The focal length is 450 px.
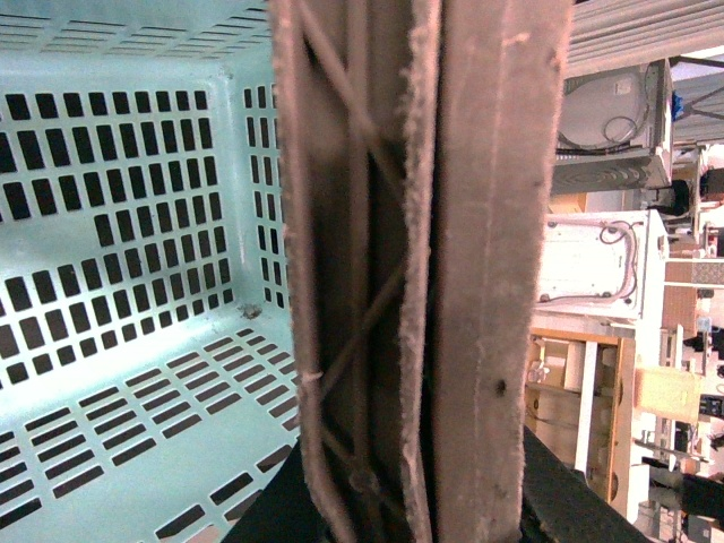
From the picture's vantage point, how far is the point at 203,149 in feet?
0.54

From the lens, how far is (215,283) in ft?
0.60

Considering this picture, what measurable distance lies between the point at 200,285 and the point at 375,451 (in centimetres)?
14.2

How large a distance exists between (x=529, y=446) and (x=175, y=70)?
15.3cm

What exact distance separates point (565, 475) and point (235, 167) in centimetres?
15.2

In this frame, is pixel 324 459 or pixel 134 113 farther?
pixel 134 113

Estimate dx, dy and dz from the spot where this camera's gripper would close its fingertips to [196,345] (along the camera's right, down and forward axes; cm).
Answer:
(-7.4, 0.6, 7.5)

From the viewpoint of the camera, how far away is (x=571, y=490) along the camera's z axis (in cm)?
6.2

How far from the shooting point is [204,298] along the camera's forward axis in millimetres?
182

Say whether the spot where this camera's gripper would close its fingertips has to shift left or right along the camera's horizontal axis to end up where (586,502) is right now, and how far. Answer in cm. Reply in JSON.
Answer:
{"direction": "right", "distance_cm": 2.2}

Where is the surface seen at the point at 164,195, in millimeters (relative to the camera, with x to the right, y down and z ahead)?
(-70, -29, 160)

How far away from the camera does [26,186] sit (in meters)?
0.13

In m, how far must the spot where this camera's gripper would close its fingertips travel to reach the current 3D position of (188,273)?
0.11

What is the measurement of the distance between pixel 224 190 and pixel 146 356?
0.07m

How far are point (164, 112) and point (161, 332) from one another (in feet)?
0.26

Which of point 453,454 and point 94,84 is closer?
point 453,454

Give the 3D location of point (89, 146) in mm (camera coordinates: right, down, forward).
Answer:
(-85, -41, 140)

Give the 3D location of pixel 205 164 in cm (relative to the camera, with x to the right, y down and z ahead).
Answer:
(-5.8, -4.2, 16.8)

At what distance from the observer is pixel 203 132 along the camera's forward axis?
0.16 metres

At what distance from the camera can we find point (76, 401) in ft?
0.50

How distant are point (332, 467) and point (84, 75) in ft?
0.45

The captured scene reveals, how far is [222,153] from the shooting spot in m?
0.17

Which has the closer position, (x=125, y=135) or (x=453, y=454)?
(x=453, y=454)

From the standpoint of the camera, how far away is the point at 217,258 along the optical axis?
0.18 metres

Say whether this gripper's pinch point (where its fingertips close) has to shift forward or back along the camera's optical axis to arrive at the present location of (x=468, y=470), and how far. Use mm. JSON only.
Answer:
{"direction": "back", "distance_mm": 49}
